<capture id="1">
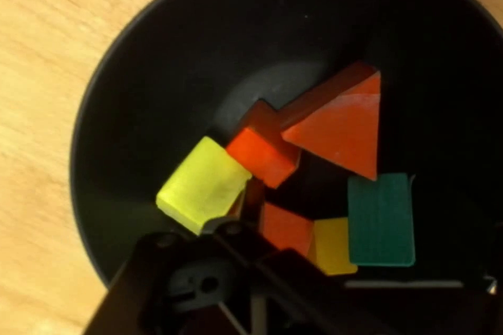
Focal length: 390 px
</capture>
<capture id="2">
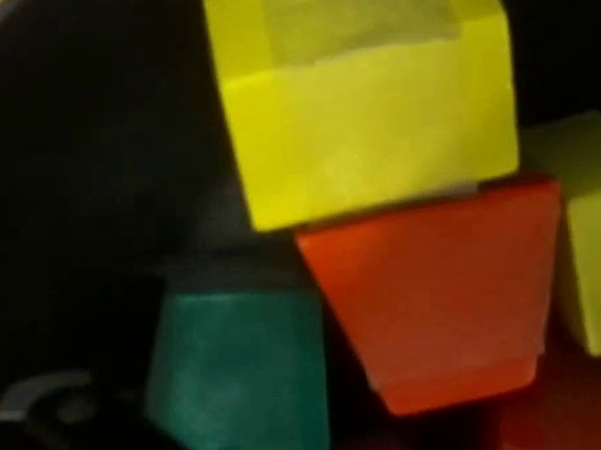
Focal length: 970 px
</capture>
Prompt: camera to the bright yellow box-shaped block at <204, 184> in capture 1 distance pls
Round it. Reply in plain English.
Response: 7 inches from the camera.

